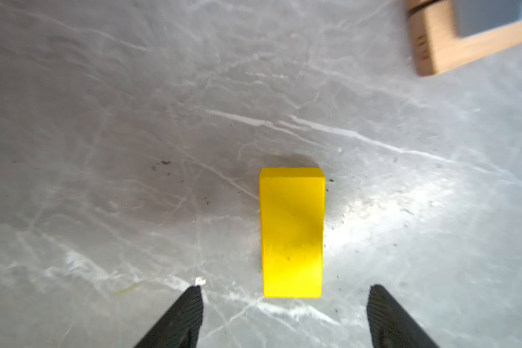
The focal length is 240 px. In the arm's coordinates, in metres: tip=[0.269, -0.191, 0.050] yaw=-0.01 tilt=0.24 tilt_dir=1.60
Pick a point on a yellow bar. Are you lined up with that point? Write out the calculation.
Yellow bar: at (291, 233)
Going straight down, the gripper lands at: (284, 259)
Error right in the picture: about 0.004 m
Error up in the picture: about 0.014 m
Picture right, in the arm's axes = (cos(yaw), sin(yaw)) = (cos(-0.01), sin(-0.01)) = (1.000, -0.010)
Picture up, in the arm's axes = (-sin(yaw), cos(yaw)) = (0.010, 1.000)
Move = error right * picture right + error up * picture up = 0.004 * (1.000, -0.010) + 0.014 * (0.010, 1.000) = (0.004, 0.014) m
Target = tip + move = (0.269, -0.191) + (0.004, 0.014) = (0.273, -0.177) m
Distance to move = sqrt(0.004^2 + 0.014^2) = 0.015 m
Lined up (within 0.02 m)? 0.015 < 0.02, so yes
